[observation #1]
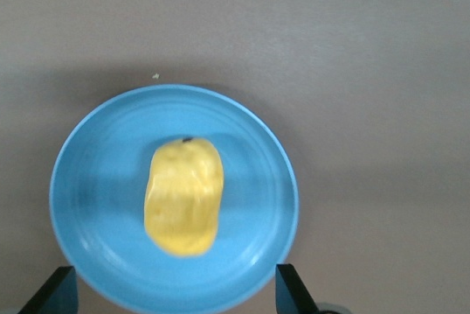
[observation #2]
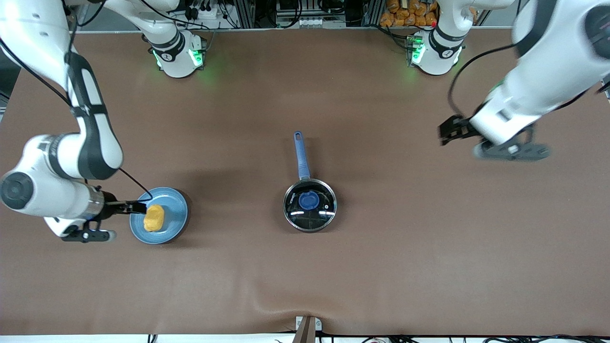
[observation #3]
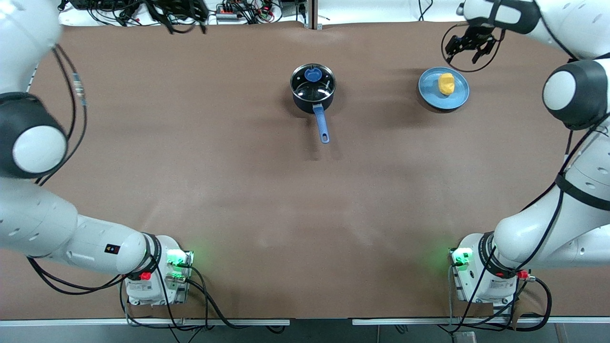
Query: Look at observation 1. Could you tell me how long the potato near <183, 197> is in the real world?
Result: around 8.7 cm
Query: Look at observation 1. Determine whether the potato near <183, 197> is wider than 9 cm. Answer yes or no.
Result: no
